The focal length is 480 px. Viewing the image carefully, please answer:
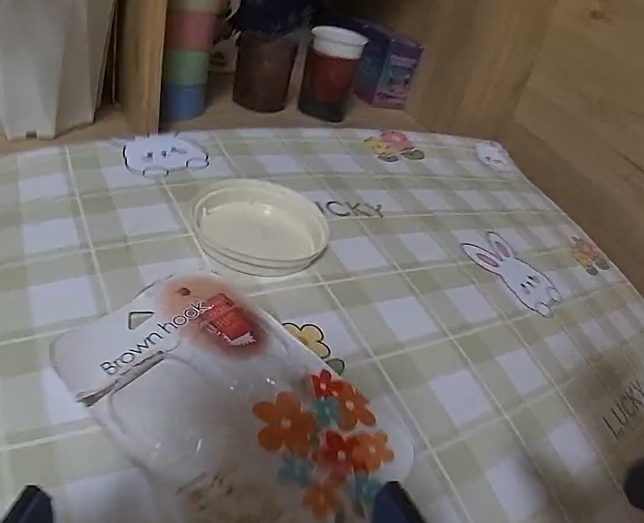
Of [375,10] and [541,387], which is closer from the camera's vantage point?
[541,387]

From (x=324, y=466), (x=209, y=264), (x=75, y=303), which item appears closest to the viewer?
(x=324, y=466)

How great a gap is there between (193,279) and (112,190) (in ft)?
0.376

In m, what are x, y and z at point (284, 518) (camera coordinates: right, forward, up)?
(-0.012, 0.174, -0.104)

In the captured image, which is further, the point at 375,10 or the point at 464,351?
the point at 375,10

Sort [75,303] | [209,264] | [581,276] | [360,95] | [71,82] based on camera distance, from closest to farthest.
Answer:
[75,303]
[209,264]
[71,82]
[581,276]
[360,95]

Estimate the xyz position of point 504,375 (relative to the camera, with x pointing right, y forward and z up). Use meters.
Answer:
(0.122, 0.288, -0.067)

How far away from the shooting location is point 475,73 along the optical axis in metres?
0.602

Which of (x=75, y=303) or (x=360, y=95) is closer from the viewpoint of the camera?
(x=75, y=303)

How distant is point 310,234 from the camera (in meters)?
0.327

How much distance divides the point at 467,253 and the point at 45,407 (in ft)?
1.084

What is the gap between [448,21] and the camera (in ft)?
1.988

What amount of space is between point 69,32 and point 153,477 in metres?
0.386

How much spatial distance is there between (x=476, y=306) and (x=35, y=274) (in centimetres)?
29.4

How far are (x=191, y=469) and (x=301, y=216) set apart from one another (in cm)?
20.0

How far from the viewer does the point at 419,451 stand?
0.224m

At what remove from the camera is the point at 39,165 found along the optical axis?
0.324 m

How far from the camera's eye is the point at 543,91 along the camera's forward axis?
2.057 feet

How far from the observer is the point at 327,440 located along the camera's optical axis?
210 millimetres

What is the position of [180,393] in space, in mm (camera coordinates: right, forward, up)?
(-63, 199, -58)

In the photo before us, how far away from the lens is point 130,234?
286mm

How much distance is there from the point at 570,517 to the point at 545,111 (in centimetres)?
58.3

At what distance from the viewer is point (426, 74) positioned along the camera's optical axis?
0.667 metres
